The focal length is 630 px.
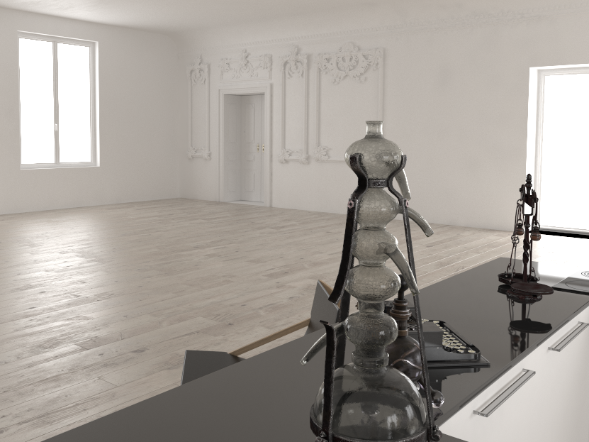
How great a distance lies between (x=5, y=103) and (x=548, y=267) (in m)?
10.9

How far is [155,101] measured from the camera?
46.5ft

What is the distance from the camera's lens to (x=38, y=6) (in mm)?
10968

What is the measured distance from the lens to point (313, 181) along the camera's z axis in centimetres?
1252

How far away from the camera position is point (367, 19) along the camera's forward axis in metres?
11.3

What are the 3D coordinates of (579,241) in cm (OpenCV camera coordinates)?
(414, 29, 930)

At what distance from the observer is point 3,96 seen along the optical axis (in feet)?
37.2

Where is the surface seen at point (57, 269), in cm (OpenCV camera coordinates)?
(-264, 54, 694)

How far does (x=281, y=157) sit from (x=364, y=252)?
38.8 ft

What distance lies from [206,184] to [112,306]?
29.7ft

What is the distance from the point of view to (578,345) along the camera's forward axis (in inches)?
93.8

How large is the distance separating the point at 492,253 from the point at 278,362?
701 centimetres

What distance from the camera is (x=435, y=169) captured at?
10898 millimetres

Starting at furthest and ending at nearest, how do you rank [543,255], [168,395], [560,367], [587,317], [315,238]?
[315,238], [543,255], [587,317], [560,367], [168,395]

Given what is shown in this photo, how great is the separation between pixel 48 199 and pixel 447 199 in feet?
25.1

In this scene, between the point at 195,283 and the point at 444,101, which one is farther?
the point at 444,101

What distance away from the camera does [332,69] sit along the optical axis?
11923 mm

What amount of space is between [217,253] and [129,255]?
1.11 meters

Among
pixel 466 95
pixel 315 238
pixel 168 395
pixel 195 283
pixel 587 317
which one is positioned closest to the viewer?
pixel 168 395

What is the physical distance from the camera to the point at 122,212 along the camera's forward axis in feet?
39.5

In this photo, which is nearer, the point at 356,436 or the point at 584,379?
the point at 356,436

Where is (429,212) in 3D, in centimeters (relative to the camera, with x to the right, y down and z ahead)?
(235, -16, 1106)

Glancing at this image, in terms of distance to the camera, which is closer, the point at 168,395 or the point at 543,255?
the point at 168,395
